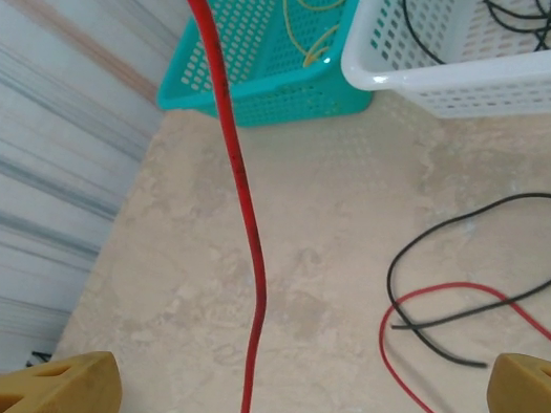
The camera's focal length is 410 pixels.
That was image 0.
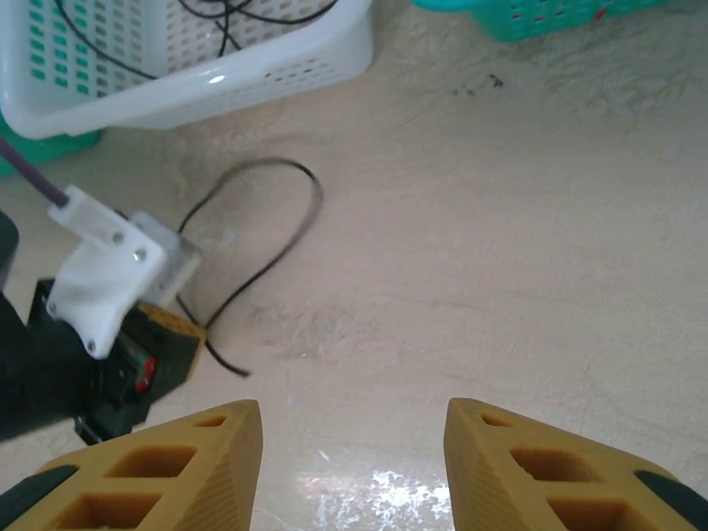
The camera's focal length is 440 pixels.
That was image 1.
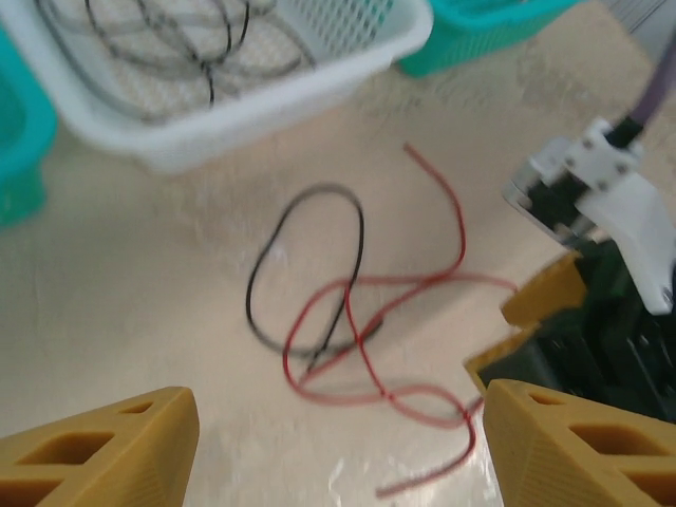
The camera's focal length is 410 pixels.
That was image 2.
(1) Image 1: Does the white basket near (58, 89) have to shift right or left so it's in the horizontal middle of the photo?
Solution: right
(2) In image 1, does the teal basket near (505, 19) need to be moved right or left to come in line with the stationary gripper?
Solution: left
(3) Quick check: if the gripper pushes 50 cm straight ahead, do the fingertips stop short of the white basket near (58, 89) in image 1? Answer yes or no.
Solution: no
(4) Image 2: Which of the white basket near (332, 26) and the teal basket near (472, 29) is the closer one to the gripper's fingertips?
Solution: teal basket
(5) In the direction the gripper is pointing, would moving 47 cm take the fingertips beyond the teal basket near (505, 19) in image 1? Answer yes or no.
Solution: yes
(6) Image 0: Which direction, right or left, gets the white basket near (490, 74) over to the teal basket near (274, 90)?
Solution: left
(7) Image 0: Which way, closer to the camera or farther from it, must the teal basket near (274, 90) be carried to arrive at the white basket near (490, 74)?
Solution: closer
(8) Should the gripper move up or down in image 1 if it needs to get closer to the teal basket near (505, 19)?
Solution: up
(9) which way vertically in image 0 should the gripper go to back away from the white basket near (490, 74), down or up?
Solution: down
